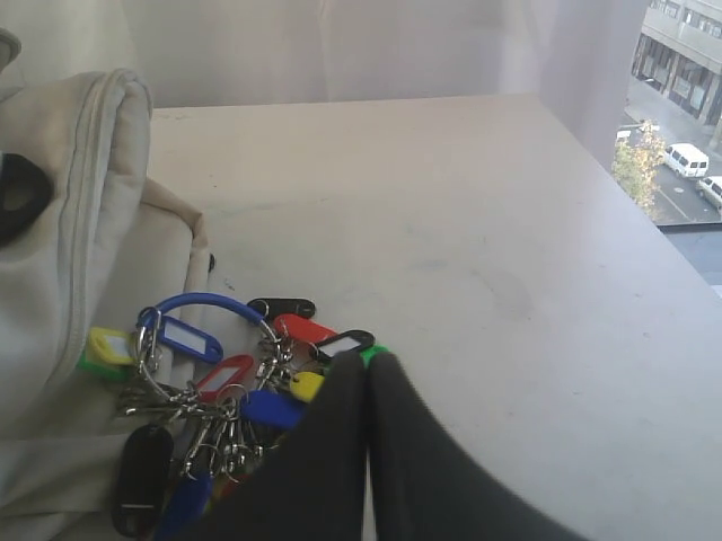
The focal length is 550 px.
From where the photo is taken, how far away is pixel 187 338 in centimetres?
34.6

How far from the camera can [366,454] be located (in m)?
0.10

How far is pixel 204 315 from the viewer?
14.96 inches

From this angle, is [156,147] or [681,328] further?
[156,147]

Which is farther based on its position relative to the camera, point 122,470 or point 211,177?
point 211,177

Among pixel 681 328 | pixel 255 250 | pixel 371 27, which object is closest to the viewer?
pixel 681 328

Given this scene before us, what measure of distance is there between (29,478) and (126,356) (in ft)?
0.22

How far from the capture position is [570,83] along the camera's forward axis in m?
0.78

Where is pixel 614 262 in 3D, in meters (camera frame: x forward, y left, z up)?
(0.422, -0.191, -0.012)

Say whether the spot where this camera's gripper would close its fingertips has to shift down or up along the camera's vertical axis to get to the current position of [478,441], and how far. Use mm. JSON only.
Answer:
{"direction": "down", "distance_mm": 70}

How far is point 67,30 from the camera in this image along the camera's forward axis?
2.336 ft

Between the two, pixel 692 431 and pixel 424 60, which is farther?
pixel 424 60

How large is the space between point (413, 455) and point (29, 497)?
0.825 feet

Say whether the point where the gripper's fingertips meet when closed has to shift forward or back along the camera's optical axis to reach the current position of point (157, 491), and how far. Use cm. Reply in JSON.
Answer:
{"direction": "forward", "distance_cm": 13.7}

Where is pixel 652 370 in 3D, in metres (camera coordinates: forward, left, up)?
(0.336, -0.175, -0.074)

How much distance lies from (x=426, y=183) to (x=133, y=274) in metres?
0.28

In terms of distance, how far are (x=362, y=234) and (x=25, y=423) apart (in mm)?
270

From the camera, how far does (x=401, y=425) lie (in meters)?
0.09

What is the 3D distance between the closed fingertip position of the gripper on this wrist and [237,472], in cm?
18.5

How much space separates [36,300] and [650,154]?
89.81 inches

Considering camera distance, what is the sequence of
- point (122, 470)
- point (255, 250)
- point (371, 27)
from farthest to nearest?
point (371, 27)
point (255, 250)
point (122, 470)

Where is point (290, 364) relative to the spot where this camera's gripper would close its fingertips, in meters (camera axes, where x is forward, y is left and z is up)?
(0.215, 0.044, -0.038)

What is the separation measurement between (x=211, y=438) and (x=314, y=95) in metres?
0.58

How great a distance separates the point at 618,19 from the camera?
733 millimetres

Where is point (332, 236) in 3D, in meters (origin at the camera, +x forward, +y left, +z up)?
(0.460, 0.023, 0.009)

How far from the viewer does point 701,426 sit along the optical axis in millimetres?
302

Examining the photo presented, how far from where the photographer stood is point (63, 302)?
207 mm
